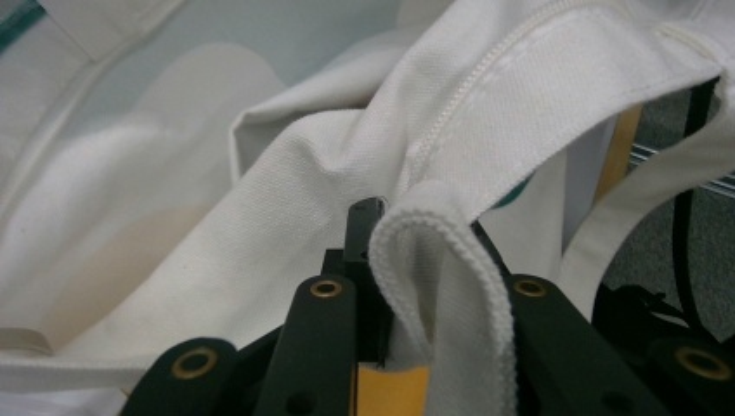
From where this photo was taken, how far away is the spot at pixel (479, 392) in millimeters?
Estimated at 67 mm.
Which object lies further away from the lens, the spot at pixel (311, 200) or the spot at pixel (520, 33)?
The spot at pixel (311, 200) sits farther back.
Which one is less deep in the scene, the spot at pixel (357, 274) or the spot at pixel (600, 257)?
Closer: the spot at pixel (357, 274)
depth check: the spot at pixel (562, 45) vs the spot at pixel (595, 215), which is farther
The spot at pixel (595, 215) is further.
